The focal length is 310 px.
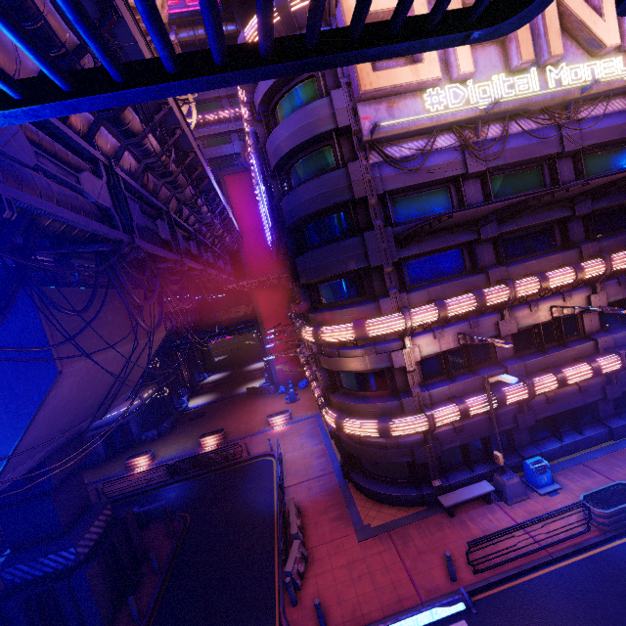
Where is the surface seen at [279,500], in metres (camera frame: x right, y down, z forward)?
(-1.73, 9.59, 16.03)

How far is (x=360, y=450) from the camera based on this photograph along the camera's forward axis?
15.9 m

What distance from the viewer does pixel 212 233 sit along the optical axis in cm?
2502

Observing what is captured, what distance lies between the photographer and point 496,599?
1054 centimetres

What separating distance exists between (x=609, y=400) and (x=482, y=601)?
12594 millimetres

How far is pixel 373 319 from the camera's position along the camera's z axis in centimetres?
1370

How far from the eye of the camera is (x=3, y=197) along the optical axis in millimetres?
4719

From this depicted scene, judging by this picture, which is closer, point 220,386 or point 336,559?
point 336,559

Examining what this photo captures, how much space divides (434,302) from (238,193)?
29262mm

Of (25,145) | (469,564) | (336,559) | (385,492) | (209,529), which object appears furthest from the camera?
(209,529)

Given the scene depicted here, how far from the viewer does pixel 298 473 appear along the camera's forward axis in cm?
2011

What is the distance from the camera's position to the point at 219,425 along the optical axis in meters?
31.6

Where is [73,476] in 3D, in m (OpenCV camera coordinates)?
(-10.88, 7.45, 14.24)

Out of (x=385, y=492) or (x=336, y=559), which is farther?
(x=385, y=492)

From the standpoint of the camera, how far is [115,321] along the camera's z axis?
13.9 metres

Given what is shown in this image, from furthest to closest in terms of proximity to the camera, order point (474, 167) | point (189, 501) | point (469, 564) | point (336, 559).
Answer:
point (189, 501), point (474, 167), point (336, 559), point (469, 564)

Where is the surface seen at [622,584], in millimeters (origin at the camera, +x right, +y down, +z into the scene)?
(9952, 8726, 10062)

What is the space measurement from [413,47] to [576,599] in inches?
615

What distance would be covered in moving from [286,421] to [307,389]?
7.81m

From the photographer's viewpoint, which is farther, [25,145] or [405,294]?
[405,294]

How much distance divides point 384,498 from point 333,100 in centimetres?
1855

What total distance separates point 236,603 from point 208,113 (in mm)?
48982

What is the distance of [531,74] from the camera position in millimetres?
13227
